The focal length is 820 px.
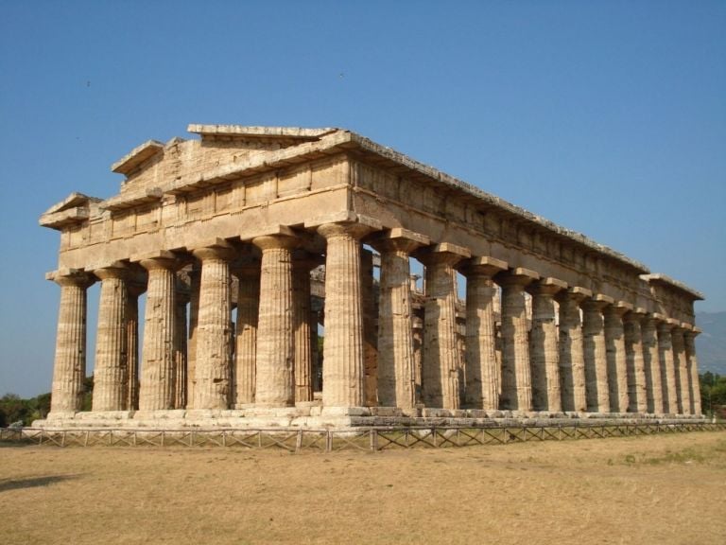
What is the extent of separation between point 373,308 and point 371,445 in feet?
41.5

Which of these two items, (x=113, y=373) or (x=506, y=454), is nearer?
(x=506, y=454)

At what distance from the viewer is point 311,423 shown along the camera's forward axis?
25.9 meters

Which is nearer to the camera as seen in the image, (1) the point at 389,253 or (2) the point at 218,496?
(2) the point at 218,496

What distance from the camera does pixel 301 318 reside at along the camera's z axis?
3394 centimetres

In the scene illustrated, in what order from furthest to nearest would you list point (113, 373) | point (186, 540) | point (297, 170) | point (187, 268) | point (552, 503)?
1. point (187, 268)
2. point (113, 373)
3. point (297, 170)
4. point (552, 503)
5. point (186, 540)

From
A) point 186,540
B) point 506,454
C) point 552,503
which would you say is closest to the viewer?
point 186,540

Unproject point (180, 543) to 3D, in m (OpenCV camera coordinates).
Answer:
(-2.82, 4.18, 12.62)

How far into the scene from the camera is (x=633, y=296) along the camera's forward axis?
160ft

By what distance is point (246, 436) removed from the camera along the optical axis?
83.8 ft

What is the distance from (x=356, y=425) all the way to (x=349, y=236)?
6428mm

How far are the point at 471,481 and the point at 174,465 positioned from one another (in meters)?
7.87

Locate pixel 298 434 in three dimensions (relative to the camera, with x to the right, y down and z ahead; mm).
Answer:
(-1869, 4678, 23594)

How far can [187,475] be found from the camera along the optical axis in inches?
754

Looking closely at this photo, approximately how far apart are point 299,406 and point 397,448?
241 inches

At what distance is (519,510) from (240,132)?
19891 mm

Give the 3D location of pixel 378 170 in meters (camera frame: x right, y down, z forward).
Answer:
(0.55, -3.61, 29.06)

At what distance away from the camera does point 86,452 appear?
25578mm

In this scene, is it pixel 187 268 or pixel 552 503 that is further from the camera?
pixel 187 268

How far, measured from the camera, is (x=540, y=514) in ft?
48.6

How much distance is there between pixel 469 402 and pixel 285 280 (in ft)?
30.5

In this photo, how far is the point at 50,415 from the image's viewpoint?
116 ft

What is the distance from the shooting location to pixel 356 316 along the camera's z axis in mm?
27453
